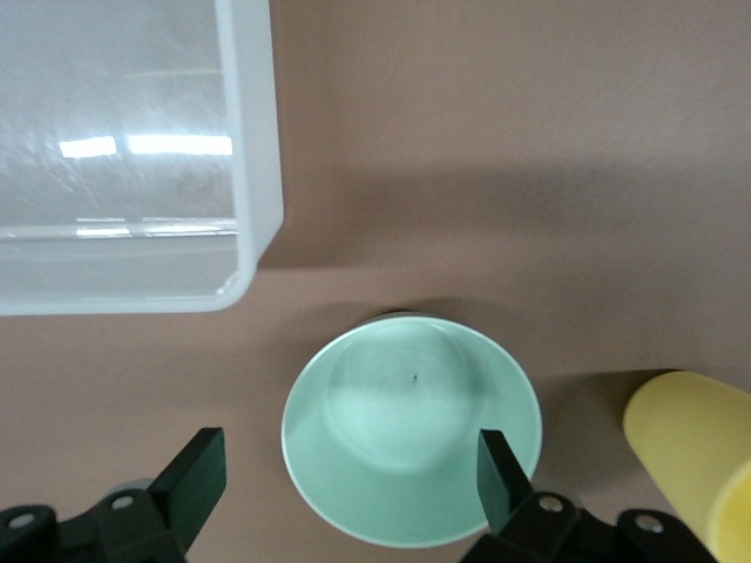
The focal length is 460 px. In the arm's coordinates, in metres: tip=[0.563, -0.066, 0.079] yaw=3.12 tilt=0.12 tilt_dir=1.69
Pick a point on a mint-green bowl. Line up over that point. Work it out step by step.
Mint-green bowl: pixel (387, 411)
Spot straight below the gripper: (357, 371)
Error right in the picture: about 0.017 m
Error up in the picture: about -0.025 m
Picture right, in the arm's axes = (cos(yaw), sin(yaw)) = (cos(3.12), sin(3.12)) = (-1.000, 0.022)
Picture up, in the arm's axes = (-sin(yaw), cos(yaw)) = (-0.022, -1.000)
Move = error right * picture right + error up * picture up = 0.017 * (-1.000, 0.022) + (-0.025) * (-0.022, -1.000) = (-0.016, 0.025) m
Goal = tip + move = (0.563, -0.066) + (-0.016, 0.025) = (0.547, -0.041) m
Length of the move = sqrt((-0.016)^2 + 0.025^2) = 0.030 m
Already lined up (within 0.02 m)? 0.030 >= 0.02, so no
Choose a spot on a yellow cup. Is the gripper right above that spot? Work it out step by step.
Yellow cup: pixel (687, 421)
Spot straight below the gripper: (357, 371)
Error right in the picture: about 0.156 m
Error up in the picture: about -0.014 m
Picture right, in the arm's axes = (cos(yaw), sin(yaw)) = (cos(3.12), sin(3.12)) = (-1.000, 0.022)
Picture up, in the arm's axes = (-sin(yaw), cos(yaw)) = (-0.022, -1.000)
Move = error right * picture right + error up * picture up = 0.156 * (-1.000, 0.022) + (-0.014) * (-0.022, -1.000) = (-0.156, 0.017) m
Goal = tip + move = (0.563, -0.066) + (-0.156, 0.017) = (0.407, -0.049) m
Length of the move = sqrt((-0.156)^2 + 0.017^2) = 0.157 m
Lined up (within 0.02 m)? 0.157 >= 0.02, so no
